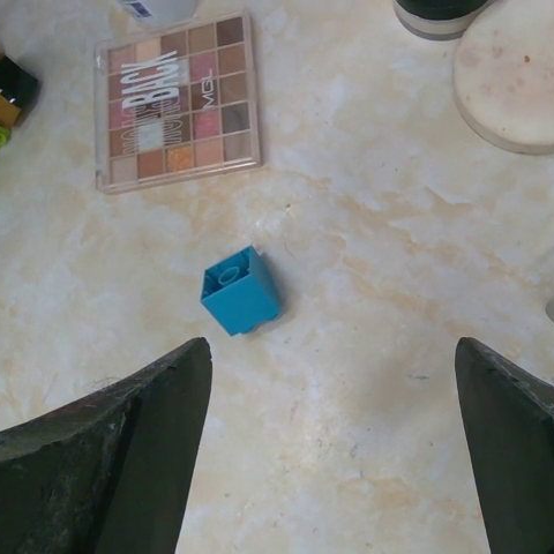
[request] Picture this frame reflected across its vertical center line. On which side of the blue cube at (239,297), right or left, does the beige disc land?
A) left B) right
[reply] A
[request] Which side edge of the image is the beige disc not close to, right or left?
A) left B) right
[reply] A
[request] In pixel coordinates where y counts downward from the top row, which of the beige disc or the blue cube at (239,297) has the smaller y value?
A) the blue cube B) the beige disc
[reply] B
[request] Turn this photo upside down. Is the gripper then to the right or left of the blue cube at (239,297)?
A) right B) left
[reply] B
